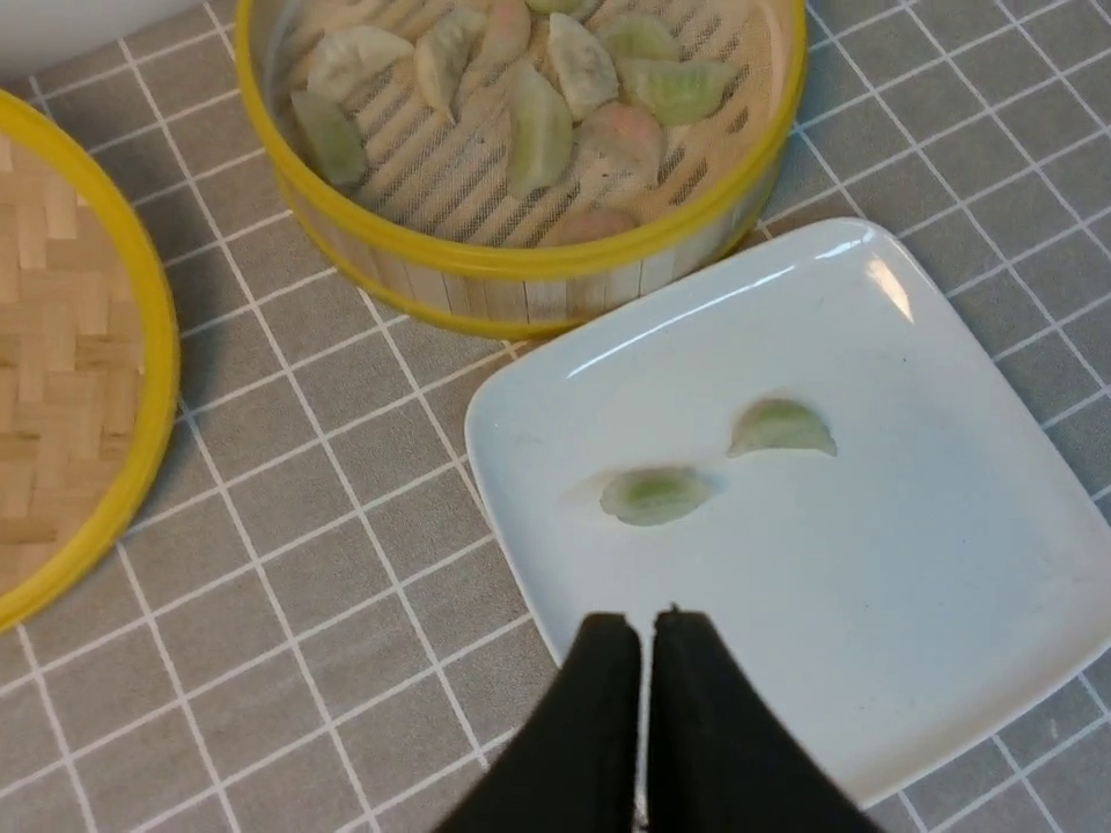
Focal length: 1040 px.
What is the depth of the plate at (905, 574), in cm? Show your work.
True span ≈ 23.7 cm
Opposite edges: (652, 295), (937, 765)
Apparent span = √((937 − 652)² + (765 − 295)²) = 550 px
Distance = focal length × true span ÷ apparent span = 1040 × 23.7 ÷ 550 = 44.8 cm
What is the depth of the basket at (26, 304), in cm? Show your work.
True span ≈ 21.6 cm
Opposite edges: (28, 107), (28, 614)
Apparent span = 614 − 107 = 507 px
Distance = focal length × true span ÷ apparent span = 1040 × 21.6 ÷ 507 = 44.3 cm
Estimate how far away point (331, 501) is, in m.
0.462
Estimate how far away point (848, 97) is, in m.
0.558
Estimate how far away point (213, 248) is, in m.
0.506
